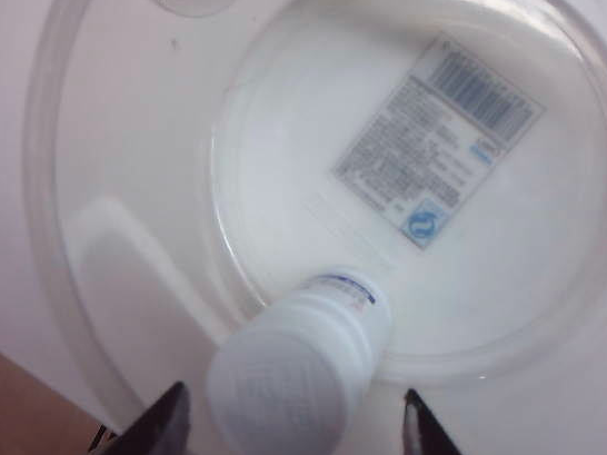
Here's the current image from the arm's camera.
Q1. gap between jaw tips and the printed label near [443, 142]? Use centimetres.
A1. 9.8 cm

